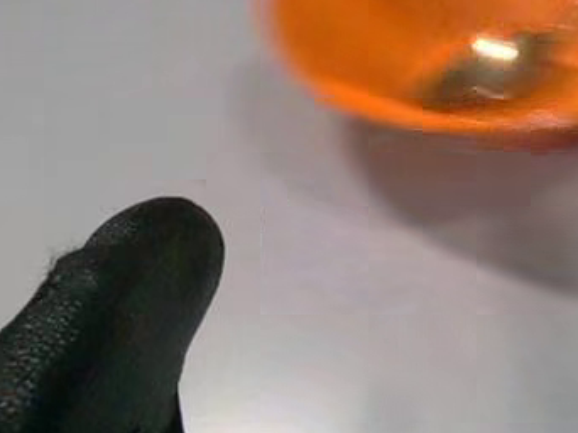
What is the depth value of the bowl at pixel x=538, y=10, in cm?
The camera is 31.2 cm from the bowl at pixel x=538, y=10.
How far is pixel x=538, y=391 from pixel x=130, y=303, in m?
About 0.154 m apart.
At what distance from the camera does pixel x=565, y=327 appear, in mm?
207 mm from the camera.
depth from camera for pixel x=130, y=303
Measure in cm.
The camera is 7.6 cm from pixel x=130, y=303.
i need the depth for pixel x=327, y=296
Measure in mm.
Somewhere near 246 mm.
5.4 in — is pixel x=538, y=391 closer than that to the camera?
No
